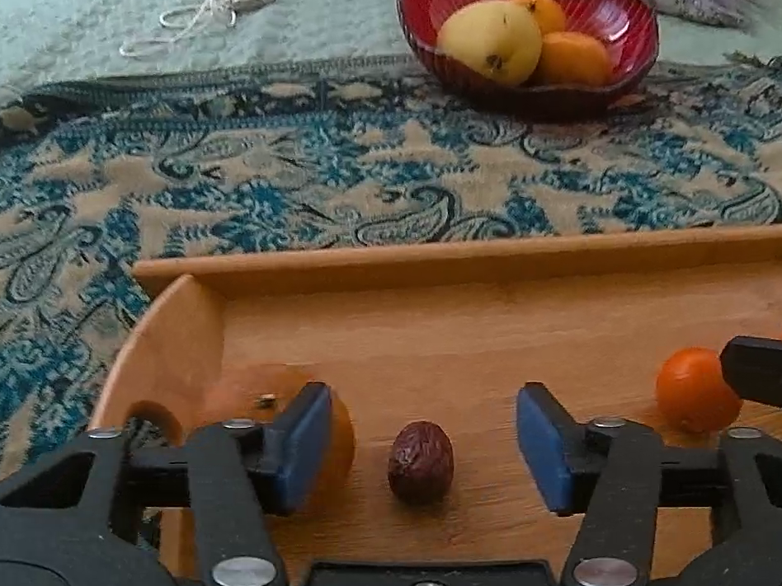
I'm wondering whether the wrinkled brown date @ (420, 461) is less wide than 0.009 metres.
nope
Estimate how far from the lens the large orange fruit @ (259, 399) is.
It's 0.174 metres away.
